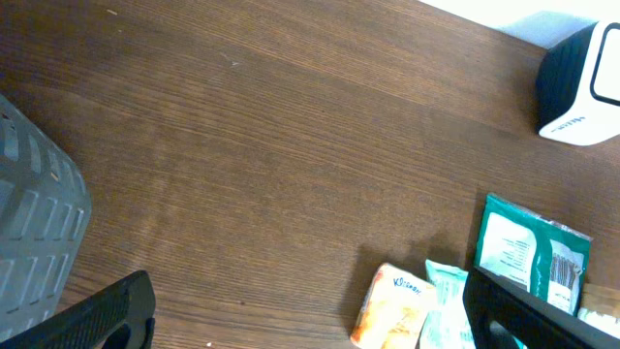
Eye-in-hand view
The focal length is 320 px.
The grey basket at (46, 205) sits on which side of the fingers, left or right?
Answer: left
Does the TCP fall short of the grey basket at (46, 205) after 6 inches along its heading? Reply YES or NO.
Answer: NO
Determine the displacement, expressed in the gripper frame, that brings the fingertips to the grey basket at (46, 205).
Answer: left by 6.2 inches / down by 1.0 inches / forward by 3.4 inches
